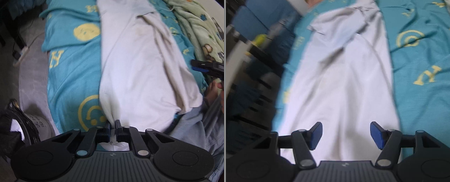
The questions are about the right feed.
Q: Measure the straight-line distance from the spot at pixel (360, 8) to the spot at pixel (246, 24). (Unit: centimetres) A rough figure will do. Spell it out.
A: one hundred forty centimetres
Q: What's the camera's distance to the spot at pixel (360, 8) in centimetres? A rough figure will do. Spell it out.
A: thirty-nine centimetres
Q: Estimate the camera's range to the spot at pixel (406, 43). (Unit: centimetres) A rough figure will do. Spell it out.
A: twenty-six centimetres
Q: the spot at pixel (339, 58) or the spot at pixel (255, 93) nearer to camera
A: the spot at pixel (339, 58)
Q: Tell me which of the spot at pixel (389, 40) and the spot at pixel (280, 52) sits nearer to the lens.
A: the spot at pixel (389, 40)
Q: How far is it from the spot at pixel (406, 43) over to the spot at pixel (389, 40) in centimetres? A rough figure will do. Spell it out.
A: four centimetres
